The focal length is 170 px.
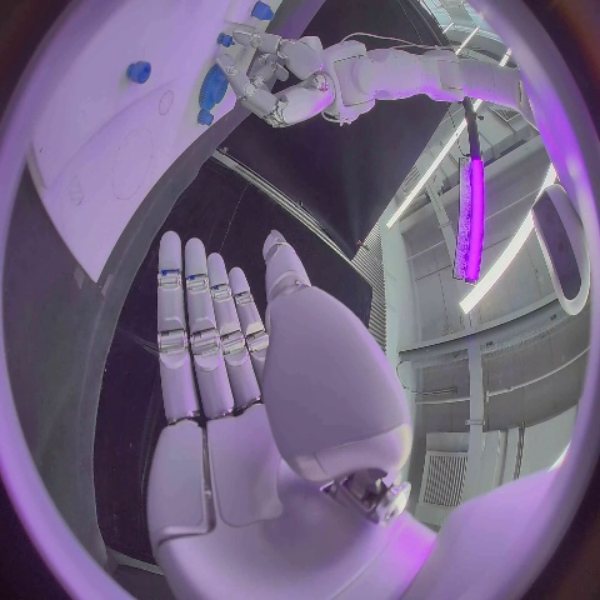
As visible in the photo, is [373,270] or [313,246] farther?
[373,270]

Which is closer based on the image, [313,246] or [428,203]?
[313,246]

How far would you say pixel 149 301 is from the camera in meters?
0.61

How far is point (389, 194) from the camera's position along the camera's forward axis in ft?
3.18

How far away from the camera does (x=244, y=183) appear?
92.2 cm

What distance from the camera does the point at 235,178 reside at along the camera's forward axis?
35.39 inches

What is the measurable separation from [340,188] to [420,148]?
61.0 cm

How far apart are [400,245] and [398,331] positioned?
1304 millimetres

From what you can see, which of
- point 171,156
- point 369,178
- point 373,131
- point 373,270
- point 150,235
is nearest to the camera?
point 171,156

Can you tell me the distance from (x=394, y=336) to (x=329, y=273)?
4.373 ft

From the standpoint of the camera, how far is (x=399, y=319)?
6.456 feet

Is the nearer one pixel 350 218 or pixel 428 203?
pixel 350 218

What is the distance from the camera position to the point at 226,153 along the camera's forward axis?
0.88 m

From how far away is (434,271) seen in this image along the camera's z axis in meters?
2.13

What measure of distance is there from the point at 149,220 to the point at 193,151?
122 millimetres

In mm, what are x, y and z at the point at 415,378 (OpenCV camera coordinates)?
(1790, 923, 1993)

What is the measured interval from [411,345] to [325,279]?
170.1 centimetres

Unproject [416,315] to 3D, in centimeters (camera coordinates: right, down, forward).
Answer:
(198.8, 20.5, 229.1)

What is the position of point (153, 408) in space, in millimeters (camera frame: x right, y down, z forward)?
(-641, 395, 545)

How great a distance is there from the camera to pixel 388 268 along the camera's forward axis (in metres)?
2.05

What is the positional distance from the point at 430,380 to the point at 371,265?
1.70 metres

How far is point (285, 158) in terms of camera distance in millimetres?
904

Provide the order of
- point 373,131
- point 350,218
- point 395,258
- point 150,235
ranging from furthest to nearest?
1. point 395,258
2. point 350,218
3. point 373,131
4. point 150,235
